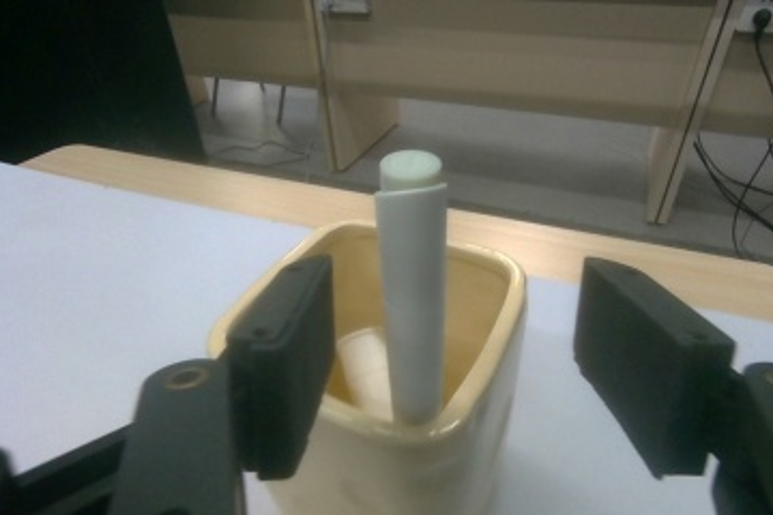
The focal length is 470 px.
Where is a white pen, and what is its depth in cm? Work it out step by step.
Position in the image: (411, 290)
Edge pixels: (383, 287), (445, 287)
Apparent size = 445 - 383 = 62 px
Physical size: about 1.1 cm
Distance = focal length * physical size / apparent size = 470 * 1.1 / 62 = 8.3 cm
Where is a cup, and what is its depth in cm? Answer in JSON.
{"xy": [389, 460], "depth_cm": 11.7}
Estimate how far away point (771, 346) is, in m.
0.282
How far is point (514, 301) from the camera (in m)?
0.149
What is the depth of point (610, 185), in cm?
188.2
